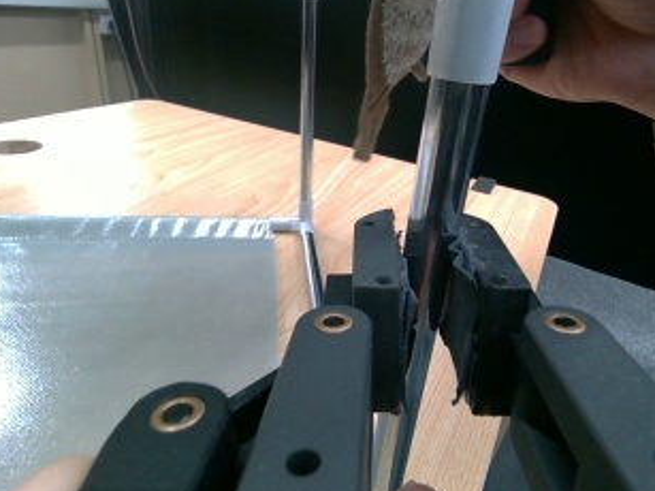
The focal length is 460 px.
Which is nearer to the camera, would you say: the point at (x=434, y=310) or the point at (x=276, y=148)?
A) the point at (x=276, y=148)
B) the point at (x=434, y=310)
B
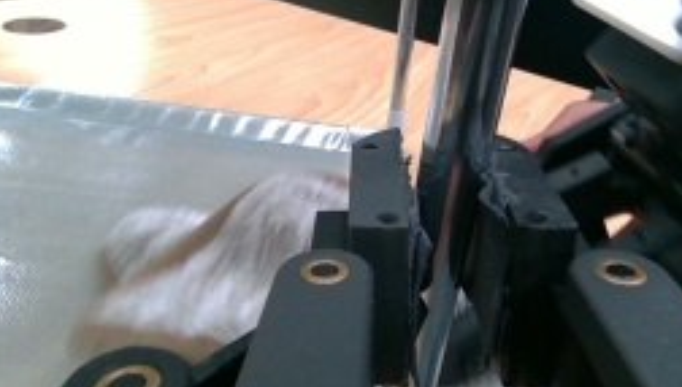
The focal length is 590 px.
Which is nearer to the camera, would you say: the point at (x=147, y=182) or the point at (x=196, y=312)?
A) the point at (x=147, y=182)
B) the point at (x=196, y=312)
B
